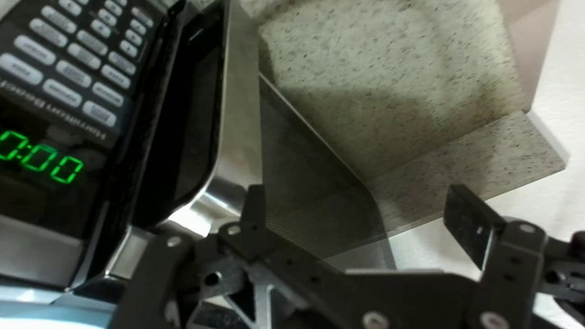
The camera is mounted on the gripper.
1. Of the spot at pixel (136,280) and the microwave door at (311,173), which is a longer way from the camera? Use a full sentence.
Of the spot at pixel (136,280) and the microwave door at (311,173), the one sitting further away is the microwave door at (311,173).
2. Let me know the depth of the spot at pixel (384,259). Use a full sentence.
Relative to the camera, the spot at pixel (384,259) sits at a depth of 45.4 centimeters.
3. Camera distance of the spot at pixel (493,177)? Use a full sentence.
In this image, the depth of the spot at pixel (493,177) is roughly 43.4 centimeters.
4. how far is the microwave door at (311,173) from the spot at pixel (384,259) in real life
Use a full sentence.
The straight-line distance between the spot at pixel (384,259) and the microwave door at (311,173) is 15.3 centimeters.
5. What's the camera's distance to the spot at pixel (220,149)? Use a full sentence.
From the viewpoint of this photo, the spot at pixel (220,149) is 17.0 centimeters away.
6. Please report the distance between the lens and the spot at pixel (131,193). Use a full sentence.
Along the camera's viewing axis, the spot at pixel (131,193) is 16.0 centimeters out.
